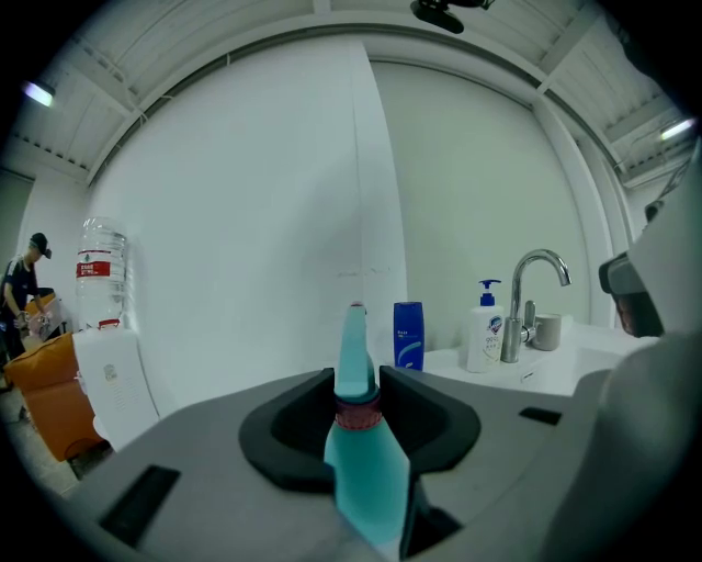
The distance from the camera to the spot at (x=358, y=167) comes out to 377mm.
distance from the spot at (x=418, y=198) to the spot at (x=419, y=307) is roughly 423mm
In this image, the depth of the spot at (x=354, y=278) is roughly 364mm.
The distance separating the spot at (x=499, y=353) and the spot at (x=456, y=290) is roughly 254mm.
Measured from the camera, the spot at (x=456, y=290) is 500mm away.
